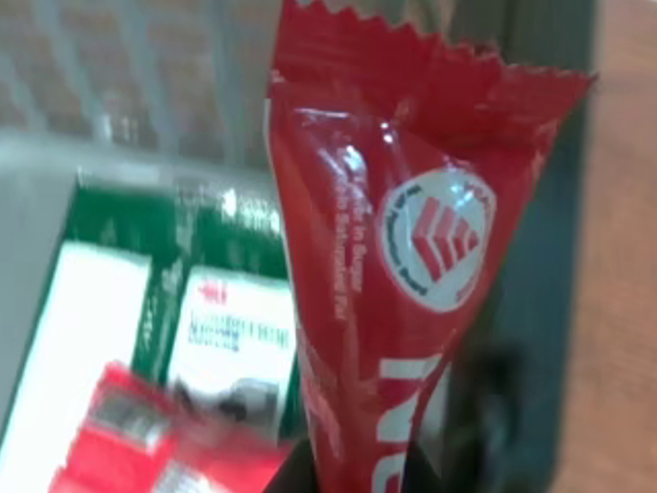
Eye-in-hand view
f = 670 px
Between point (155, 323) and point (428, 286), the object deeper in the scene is point (155, 323).
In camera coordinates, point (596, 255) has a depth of 39.8 centimetres.
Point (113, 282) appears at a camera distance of 37.7 centimetres.
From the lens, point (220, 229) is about 38.8 centimetres away.
